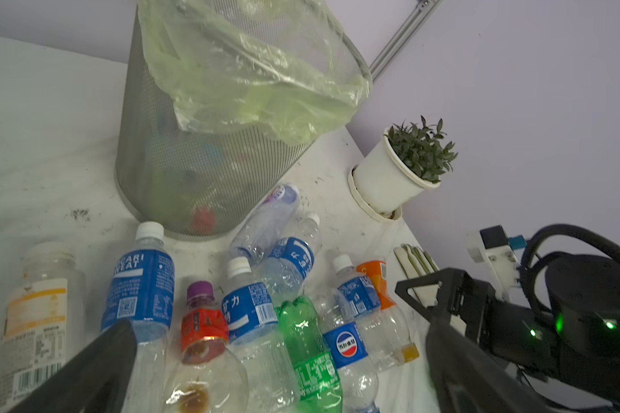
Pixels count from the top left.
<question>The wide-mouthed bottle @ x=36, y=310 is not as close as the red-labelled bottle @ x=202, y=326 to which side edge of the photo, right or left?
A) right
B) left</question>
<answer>A</answer>
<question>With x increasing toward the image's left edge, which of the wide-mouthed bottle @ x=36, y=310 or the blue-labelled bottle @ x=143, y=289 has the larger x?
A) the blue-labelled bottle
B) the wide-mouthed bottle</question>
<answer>B</answer>
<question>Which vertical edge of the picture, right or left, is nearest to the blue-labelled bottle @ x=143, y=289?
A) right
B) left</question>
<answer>B</answer>
